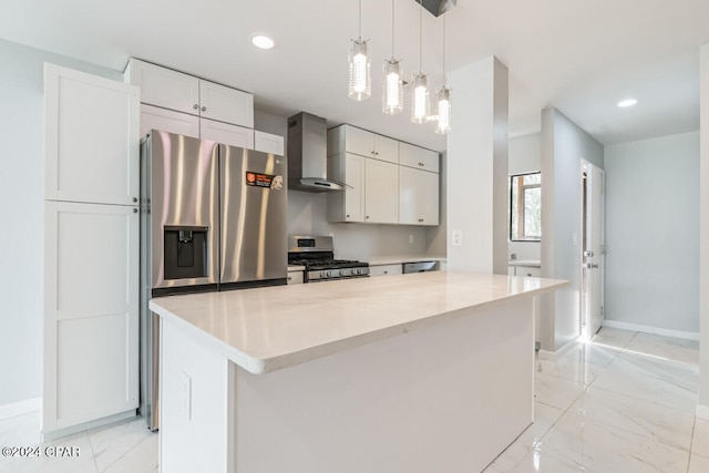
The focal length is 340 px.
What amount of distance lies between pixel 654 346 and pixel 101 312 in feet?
17.1

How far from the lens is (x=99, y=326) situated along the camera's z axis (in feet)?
7.00

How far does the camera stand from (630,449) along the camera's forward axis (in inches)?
75.7

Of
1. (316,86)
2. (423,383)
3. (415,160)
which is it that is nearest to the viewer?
(423,383)

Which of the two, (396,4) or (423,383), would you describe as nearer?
(423,383)

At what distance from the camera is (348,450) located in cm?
112

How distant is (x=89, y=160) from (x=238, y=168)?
877 mm

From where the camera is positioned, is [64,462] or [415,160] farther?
[415,160]

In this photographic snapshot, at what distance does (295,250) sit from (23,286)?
2.08 metres

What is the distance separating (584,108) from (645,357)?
2.55 metres

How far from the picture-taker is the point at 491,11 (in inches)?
74.4

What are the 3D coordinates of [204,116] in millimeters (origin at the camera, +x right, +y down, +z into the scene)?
(-1177, -938, 2695)

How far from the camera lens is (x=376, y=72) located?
2.64 m

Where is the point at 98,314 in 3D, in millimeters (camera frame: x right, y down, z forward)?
(-1586, 479, 2125)

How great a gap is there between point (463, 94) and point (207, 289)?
228cm

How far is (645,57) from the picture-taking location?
7.76 feet

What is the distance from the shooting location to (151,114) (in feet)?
8.02

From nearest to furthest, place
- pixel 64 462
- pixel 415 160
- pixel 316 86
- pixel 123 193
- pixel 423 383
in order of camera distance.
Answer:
pixel 423 383 → pixel 64 462 → pixel 123 193 → pixel 316 86 → pixel 415 160

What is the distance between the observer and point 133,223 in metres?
2.27

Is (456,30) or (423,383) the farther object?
(456,30)

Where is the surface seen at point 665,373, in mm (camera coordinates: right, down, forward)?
(2725, 1204, 3014)

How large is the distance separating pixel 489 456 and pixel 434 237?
3783 mm

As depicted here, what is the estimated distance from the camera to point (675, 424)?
2.19 metres
